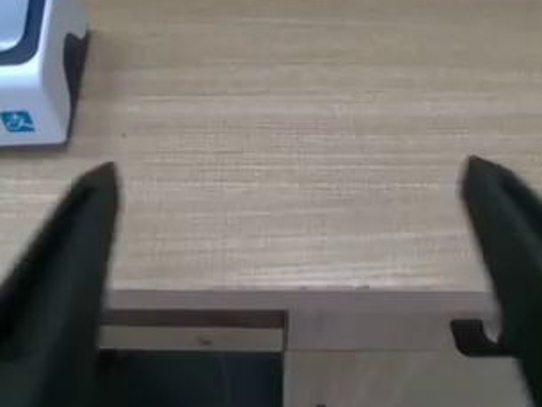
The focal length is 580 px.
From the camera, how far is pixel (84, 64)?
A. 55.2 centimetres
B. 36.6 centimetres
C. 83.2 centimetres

B

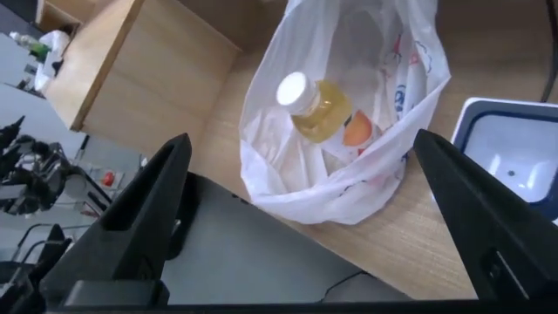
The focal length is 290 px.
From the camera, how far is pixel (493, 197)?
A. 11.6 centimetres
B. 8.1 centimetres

B

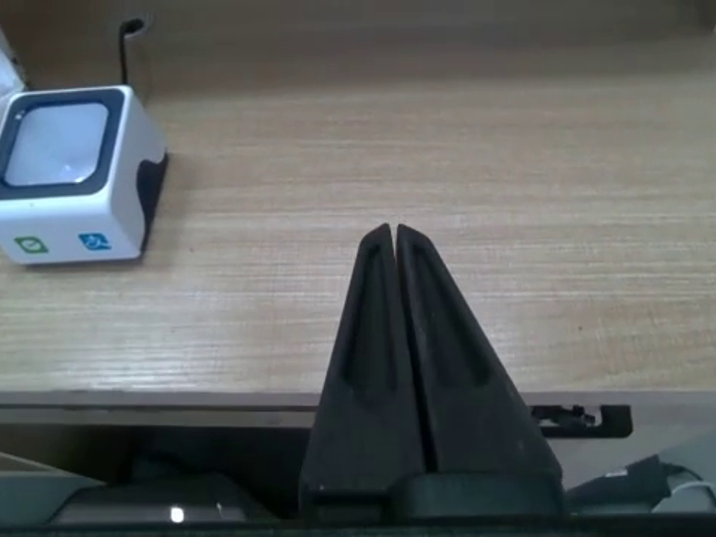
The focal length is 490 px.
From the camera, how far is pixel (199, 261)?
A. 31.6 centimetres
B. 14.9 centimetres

A

